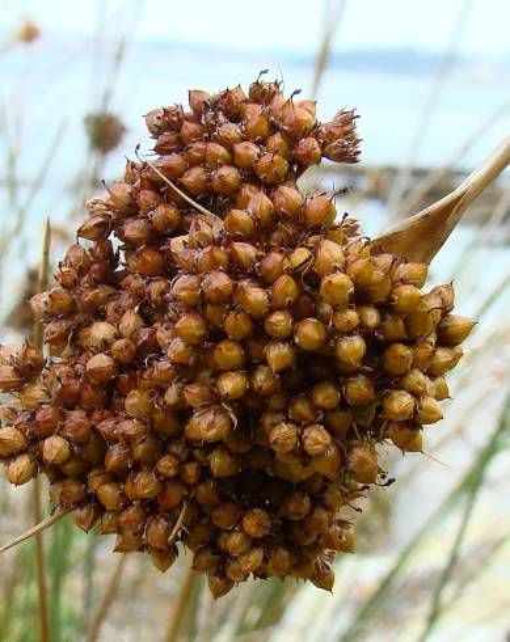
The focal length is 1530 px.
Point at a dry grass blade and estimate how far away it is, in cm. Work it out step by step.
Pixel: (180, 190)
Endpoints: (140, 159), (218, 218)
Apparent size = √((218 − 140)² + (218 − 159)²) = 98 px
Actual size ≈ 1.2 cm
Depth = focal length × actual size ÷ apparent size = 1530 × 1.2 ÷ 98 = 18.7 cm
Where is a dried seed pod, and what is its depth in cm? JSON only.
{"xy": [363, 463], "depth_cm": 17.9}
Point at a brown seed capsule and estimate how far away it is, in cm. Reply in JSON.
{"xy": [209, 425], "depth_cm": 17.7}
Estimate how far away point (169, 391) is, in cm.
18.2
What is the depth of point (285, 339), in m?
0.175
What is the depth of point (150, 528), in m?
0.187
